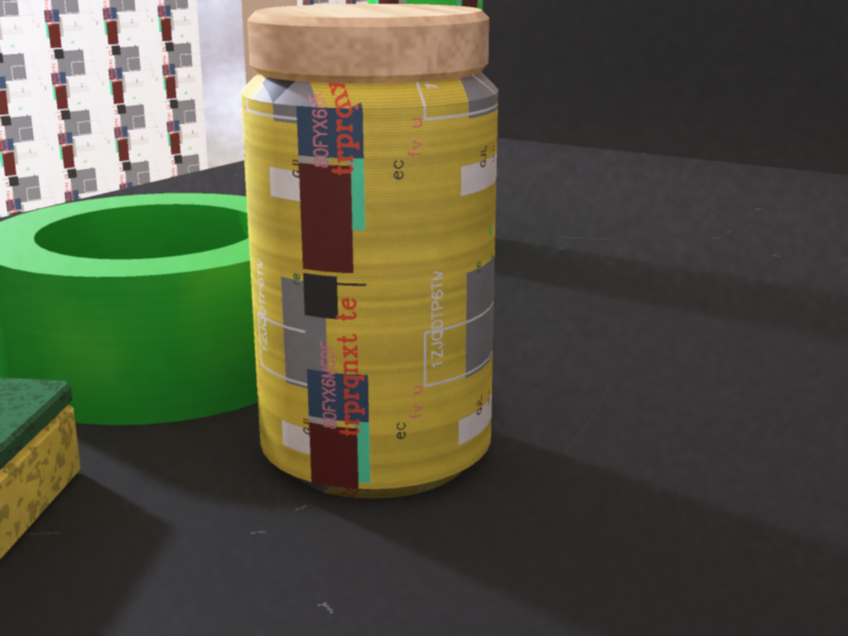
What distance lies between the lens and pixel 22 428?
0.881ft

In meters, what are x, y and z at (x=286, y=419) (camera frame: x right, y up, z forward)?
(-0.037, -0.027, 0.286)

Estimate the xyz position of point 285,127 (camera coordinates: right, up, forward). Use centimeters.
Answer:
(-3.3, 4.5, 25.8)

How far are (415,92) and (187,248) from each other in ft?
0.604

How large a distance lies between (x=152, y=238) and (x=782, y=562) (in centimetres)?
25.8

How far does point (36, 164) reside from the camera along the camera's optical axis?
3217 millimetres

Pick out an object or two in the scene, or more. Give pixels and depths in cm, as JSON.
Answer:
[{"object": "jar", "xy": [372, 242], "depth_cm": 26.1}]

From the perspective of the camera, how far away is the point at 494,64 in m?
0.867

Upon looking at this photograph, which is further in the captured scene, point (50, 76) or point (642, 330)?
point (50, 76)

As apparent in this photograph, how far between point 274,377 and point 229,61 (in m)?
1.975

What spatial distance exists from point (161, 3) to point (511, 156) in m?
2.857

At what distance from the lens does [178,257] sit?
338 millimetres

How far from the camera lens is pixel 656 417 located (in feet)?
1.115

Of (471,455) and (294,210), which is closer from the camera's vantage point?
(294,210)

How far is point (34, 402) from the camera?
28.3 centimetres

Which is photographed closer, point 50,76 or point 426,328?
point 426,328

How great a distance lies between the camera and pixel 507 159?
2.440 feet

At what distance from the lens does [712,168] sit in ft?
2.339
